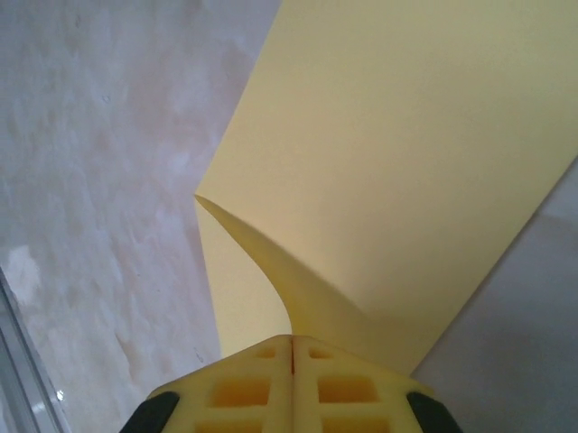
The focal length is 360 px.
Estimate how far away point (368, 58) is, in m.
0.103
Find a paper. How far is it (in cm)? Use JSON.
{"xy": [400, 134], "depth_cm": 9.8}
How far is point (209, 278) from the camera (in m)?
0.140
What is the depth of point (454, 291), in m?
0.090
